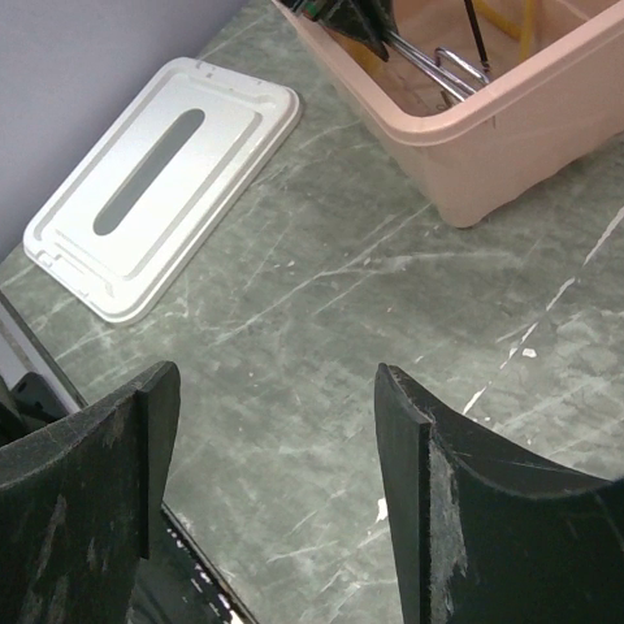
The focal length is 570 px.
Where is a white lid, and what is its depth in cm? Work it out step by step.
Location: (159, 182)
Edges: (69, 291), (247, 77)
Span in pixels = sqrt((247 - 69)^2 + (291 - 77)^2) = 278 px
Real span ≈ 28.8 cm
Distance = focal length * real span / span in pixels = 570 * 28.8 / 278 = 59.1 cm
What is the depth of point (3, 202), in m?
0.636
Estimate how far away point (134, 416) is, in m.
0.119
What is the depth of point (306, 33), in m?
0.371
